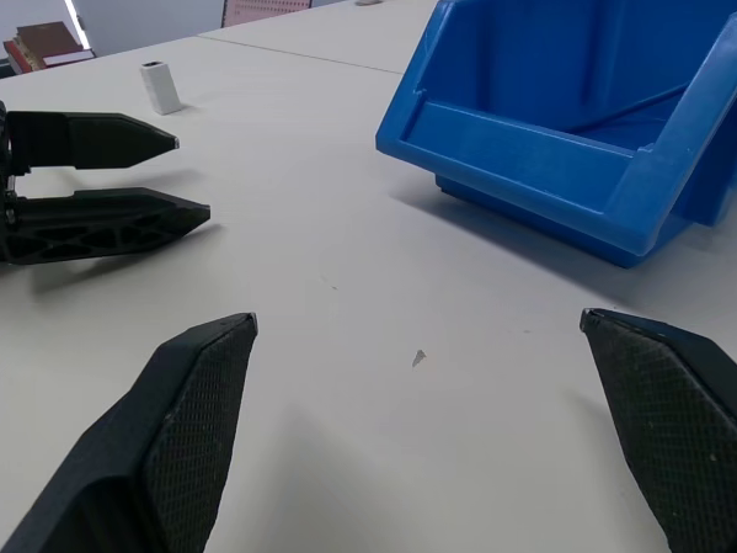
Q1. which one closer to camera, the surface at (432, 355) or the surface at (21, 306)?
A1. the surface at (432, 355)

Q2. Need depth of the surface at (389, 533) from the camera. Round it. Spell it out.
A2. ten centimetres

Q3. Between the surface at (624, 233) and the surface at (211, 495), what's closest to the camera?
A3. the surface at (211, 495)

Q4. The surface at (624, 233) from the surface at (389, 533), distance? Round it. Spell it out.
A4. ten centimetres

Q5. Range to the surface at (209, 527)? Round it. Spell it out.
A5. seven centimetres

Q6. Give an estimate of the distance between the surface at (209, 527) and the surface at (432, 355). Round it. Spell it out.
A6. nine centimetres

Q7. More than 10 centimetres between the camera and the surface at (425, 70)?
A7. yes

